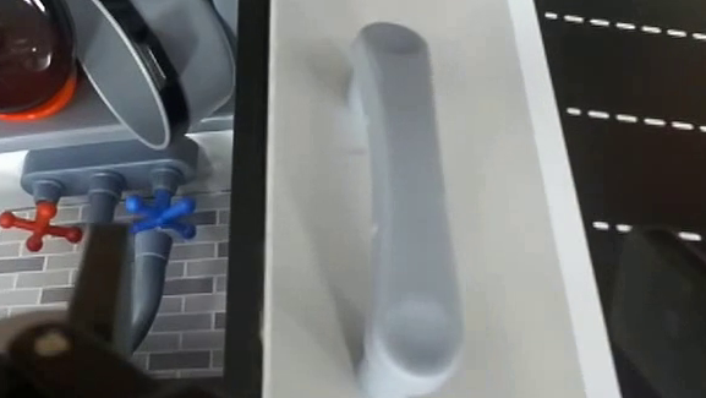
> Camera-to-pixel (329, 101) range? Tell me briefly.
Depth: 0.252 m.
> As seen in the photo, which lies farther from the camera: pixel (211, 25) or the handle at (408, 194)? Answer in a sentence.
Pixel (211, 25), it's more distant.
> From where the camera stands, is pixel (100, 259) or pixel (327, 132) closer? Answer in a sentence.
Pretty sure it's pixel (100, 259).
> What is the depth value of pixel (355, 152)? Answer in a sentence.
It's 0.244 m away.
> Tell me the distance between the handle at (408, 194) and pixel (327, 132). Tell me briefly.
Approximately 0.046 m.
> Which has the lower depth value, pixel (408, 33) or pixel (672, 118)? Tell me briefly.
Pixel (408, 33), by the look of it.
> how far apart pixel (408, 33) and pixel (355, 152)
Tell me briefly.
Approximately 0.034 m.
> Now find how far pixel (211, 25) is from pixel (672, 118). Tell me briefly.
Somewhere around 0.305 m.
